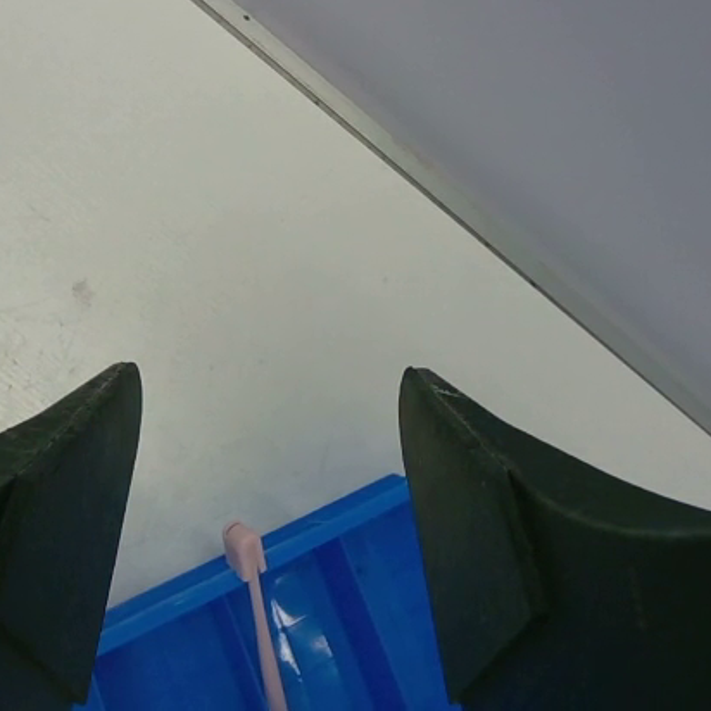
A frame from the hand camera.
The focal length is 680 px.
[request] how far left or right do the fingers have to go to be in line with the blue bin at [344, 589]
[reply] 4.7 cm to the right.
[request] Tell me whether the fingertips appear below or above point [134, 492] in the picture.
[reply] Above.
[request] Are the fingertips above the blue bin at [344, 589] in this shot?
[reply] Yes.
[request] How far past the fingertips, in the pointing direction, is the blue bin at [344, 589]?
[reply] About 6.6 cm.
